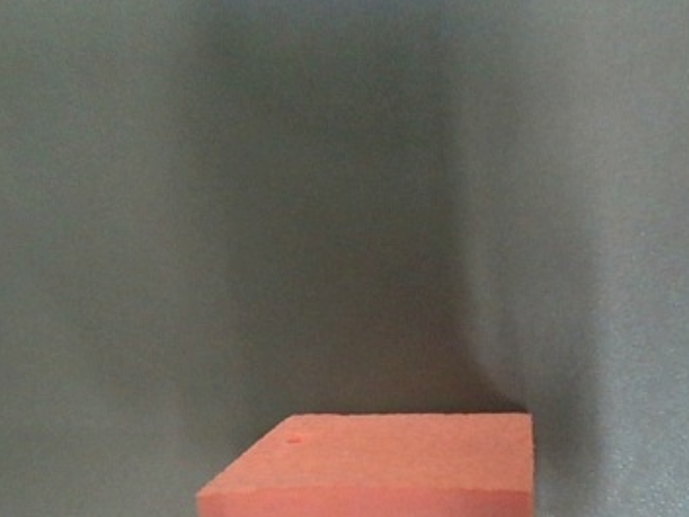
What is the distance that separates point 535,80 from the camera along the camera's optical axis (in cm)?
18.6

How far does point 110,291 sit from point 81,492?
0.054 m

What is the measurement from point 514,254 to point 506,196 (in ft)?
0.048

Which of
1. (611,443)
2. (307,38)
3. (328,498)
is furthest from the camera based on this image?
(307,38)

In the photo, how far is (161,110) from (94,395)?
0.077 meters

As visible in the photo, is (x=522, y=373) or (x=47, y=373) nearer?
(x=522, y=373)

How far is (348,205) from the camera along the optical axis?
19.5 centimetres

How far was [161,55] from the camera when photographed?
20.9 centimetres

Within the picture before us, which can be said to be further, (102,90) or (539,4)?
(102,90)

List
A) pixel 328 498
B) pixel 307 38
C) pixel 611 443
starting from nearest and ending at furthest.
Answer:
pixel 328 498, pixel 611 443, pixel 307 38

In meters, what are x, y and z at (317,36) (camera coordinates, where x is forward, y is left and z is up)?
(0.200, 0.006, 0.056)

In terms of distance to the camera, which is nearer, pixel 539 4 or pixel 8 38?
pixel 539 4

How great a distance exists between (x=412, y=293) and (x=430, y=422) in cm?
3.3

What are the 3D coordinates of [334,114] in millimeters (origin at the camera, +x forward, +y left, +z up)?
(197, 2, 36)

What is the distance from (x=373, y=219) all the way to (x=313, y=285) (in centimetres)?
2.3

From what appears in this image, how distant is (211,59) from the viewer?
20.6cm

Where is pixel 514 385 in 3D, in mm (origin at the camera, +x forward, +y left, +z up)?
(182, -42, -31)

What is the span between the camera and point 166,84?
20.8 centimetres

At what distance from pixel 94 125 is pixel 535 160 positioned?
116 mm

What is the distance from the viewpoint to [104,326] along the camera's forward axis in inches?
8.16

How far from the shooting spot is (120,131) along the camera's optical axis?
21.0 cm

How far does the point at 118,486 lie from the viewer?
0.667 feet

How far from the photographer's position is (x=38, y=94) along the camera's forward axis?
217 mm
